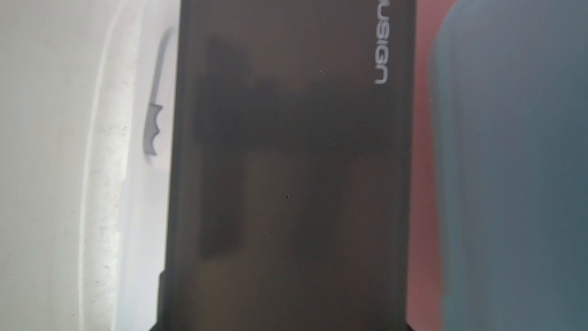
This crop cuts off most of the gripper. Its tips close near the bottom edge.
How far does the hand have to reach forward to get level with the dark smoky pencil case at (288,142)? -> 0.7 cm
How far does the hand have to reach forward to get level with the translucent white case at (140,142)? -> 8.0 cm
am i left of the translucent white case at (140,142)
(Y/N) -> N
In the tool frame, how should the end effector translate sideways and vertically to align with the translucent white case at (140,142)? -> 8.1 cm left, 3.5 cm up
